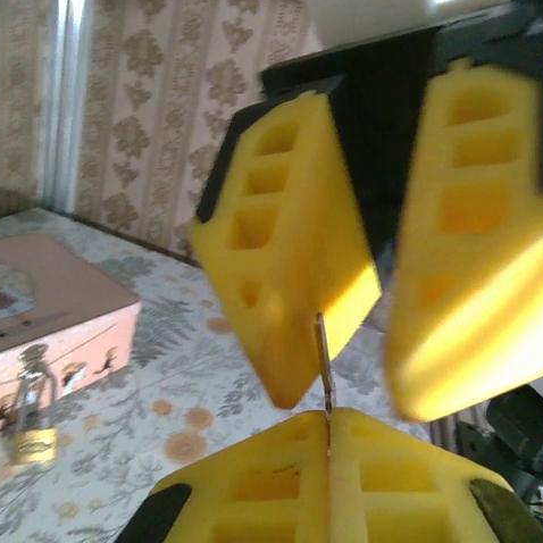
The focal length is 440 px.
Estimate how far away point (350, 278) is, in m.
0.11
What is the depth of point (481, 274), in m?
0.06
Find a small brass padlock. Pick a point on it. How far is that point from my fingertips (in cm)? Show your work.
Where the fingertips would meet: at (330, 433), depth ≈ 9.4 cm
Small brass padlock: at (36, 435), depth ≈ 35.8 cm
Forward = object depth - fingertip depth = 35.8 - 9.4 = 26.4 cm
Right of the fingertips ≈ -23.5 cm
Down from the fingertips ≈ 10.0 cm
Total distance = √(forward² + right² + down²) = √(26.4² + (-23.5)² + 10.0²) = 36.7 cm
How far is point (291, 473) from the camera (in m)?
0.07
